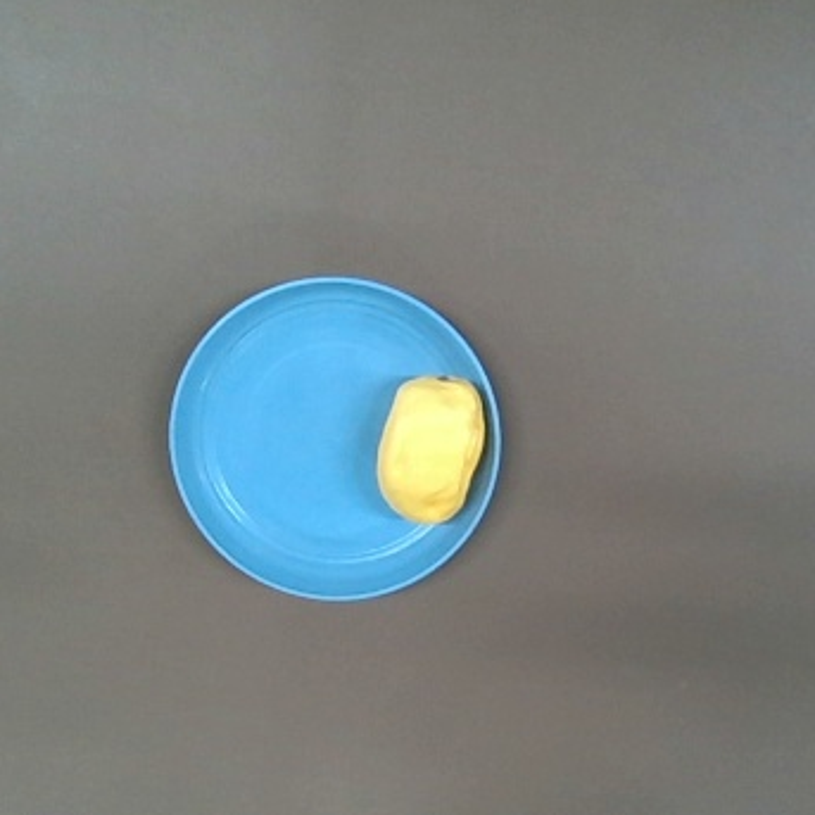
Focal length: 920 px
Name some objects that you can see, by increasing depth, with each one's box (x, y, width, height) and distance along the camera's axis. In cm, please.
- yellow potato: [378, 375, 107, 148]; 53.7 cm
- blue plate: [169, 278, 332, 323]; 57.0 cm

